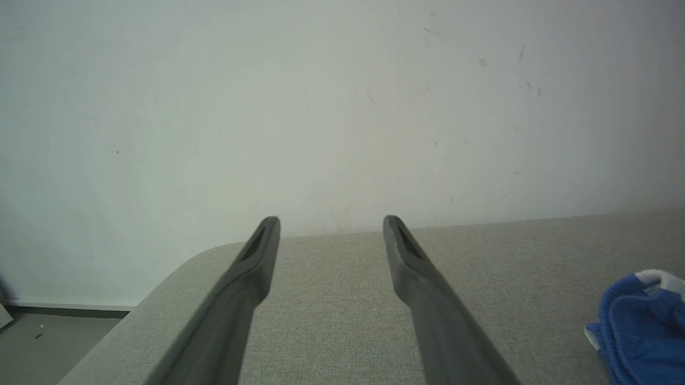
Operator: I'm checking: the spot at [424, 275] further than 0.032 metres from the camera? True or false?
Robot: True.
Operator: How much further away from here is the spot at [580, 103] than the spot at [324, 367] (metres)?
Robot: 0.205 metres.
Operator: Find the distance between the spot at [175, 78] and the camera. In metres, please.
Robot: 0.521 metres.
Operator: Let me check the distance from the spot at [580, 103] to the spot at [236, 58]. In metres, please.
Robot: 0.631 metres.
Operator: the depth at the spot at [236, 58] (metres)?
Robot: 0.489 metres.
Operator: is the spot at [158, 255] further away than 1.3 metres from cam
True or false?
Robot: False.
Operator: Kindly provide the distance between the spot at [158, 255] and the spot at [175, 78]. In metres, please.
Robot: 0.512 metres.
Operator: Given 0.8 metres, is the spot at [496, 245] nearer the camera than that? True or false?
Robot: True.
